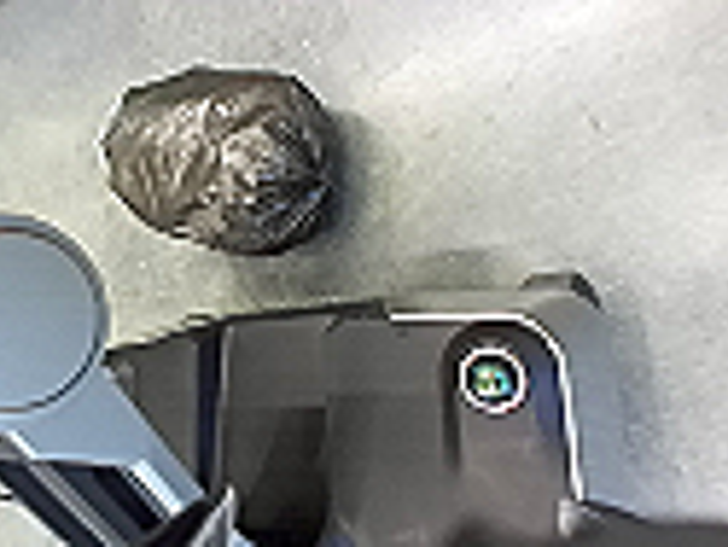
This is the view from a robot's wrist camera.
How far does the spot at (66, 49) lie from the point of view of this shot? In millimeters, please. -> 1184 mm.
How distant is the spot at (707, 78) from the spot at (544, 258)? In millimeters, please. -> 260 mm.
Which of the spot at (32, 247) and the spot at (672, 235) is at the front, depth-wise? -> The spot at (32, 247).
